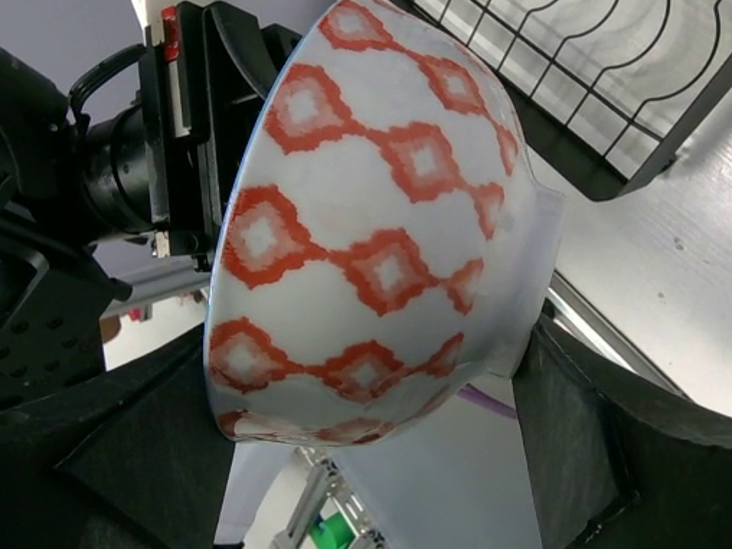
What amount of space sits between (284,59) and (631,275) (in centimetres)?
30.1

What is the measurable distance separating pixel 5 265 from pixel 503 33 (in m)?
0.349

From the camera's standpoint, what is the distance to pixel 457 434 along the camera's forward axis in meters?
0.068

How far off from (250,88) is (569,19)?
26.2 centimetres

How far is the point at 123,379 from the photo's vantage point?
98 mm

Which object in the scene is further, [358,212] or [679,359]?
[679,359]

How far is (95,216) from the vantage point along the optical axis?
0.257 meters

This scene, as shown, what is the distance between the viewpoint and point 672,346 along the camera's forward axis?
0.393m

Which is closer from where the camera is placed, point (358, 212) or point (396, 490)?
point (358, 212)

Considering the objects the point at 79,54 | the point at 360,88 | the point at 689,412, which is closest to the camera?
the point at 689,412

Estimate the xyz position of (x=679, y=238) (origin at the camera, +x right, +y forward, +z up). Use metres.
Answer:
(0.211, 0.367, 0.024)

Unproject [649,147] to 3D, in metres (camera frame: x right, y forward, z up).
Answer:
(0.182, 0.348, 0.081)

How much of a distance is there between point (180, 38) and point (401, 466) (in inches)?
24.10

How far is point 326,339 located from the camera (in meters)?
0.102

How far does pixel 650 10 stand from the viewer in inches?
12.96

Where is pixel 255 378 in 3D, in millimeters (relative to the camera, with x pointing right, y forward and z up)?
(-18, 96, -17)

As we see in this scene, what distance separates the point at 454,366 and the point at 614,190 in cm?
28.6

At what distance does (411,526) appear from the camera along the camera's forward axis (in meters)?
0.732

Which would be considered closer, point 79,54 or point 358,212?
point 358,212

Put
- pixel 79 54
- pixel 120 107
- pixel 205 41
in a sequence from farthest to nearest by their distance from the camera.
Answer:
1. pixel 120 107
2. pixel 79 54
3. pixel 205 41

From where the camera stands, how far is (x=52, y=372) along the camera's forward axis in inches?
10.93

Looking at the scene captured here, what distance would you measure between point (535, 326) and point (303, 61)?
0.075m

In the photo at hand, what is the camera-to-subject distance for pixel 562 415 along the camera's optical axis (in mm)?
105
